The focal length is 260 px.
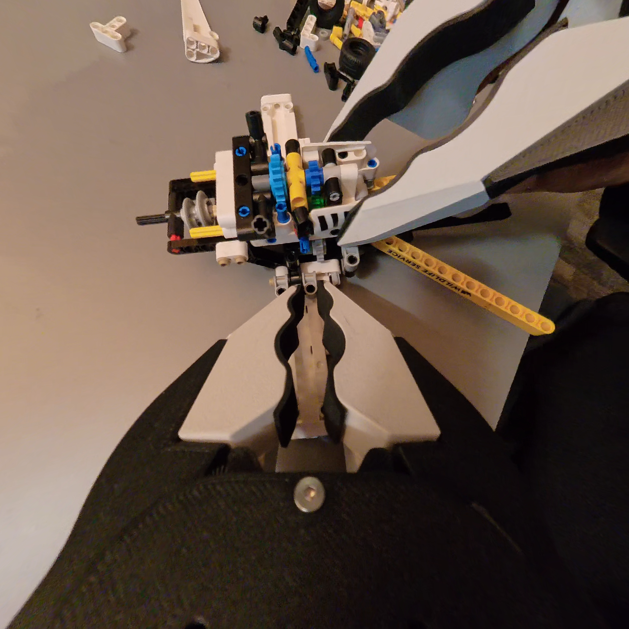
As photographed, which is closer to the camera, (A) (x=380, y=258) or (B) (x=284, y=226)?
(B) (x=284, y=226)

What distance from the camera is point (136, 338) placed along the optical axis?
0.471 feet

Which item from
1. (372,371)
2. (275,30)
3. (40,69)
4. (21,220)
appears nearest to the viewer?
(372,371)

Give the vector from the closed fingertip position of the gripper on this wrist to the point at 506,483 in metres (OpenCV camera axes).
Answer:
(0.040, 0.050, -0.097)

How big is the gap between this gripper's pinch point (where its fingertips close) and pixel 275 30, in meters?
0.23

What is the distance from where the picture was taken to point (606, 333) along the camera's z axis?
0.21 m

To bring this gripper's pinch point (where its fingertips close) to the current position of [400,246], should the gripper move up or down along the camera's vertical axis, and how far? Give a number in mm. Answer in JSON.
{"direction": "up", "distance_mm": 23}

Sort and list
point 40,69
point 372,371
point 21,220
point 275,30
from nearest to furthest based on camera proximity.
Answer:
point 372,371
point 21,220
point 40,69
point 275,30

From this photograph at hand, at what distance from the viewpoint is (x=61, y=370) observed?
0.440 ft

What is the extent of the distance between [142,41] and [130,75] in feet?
0.12

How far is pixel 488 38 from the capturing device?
3.74 inches

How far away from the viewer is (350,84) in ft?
0.71

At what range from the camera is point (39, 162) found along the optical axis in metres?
0.16

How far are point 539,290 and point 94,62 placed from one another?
0.36m

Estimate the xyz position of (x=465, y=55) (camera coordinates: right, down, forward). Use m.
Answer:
(0.058, -0.100, 0.102)

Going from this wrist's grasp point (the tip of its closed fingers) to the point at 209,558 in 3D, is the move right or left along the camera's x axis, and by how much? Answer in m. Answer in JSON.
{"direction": "left", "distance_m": 0.017}

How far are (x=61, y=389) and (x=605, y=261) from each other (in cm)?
44.3

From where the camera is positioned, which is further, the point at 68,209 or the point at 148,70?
the point at 148,70

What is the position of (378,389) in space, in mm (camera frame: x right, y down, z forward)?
(19, 22, 76)

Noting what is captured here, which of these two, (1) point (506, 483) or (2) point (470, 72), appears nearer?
(1) point (506, 483)

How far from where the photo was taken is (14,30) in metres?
0.19

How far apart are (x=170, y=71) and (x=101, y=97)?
53mm

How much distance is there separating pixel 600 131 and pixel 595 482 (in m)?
0.18

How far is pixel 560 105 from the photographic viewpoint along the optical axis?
7.2 cm

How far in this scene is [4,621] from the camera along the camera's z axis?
106mm

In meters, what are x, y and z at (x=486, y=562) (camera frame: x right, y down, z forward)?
(0.028, 0.040, 0.042)

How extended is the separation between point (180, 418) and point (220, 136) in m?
0.20
